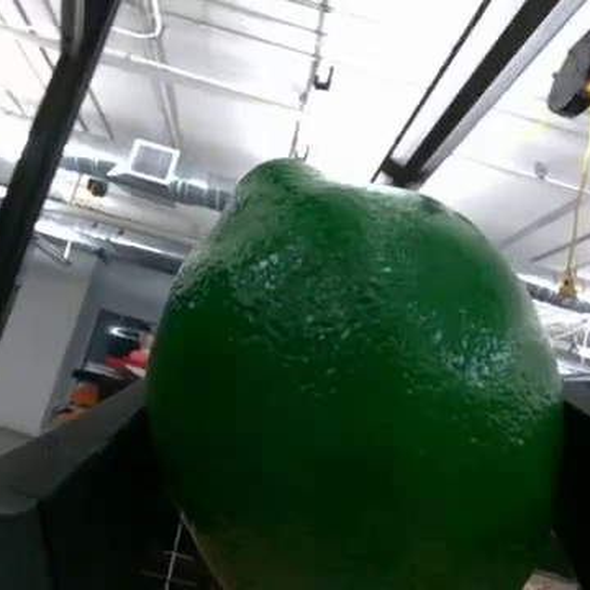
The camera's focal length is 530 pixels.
Query: From the wrist camera view, how far is the large green fruit located at x=356, y=403 from the fingertips?
Result: It measures 4.6 centimetres.
